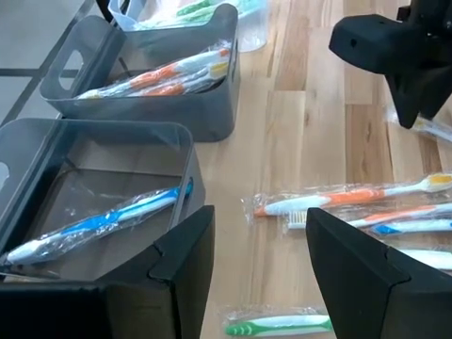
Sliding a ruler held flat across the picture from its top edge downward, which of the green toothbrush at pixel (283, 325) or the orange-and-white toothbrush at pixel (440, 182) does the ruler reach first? the orange-and-white toothbrush
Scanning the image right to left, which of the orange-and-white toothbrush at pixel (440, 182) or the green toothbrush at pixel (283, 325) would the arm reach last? the green toothbrush
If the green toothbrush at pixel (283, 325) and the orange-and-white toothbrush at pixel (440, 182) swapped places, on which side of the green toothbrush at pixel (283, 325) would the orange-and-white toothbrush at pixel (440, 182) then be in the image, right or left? left
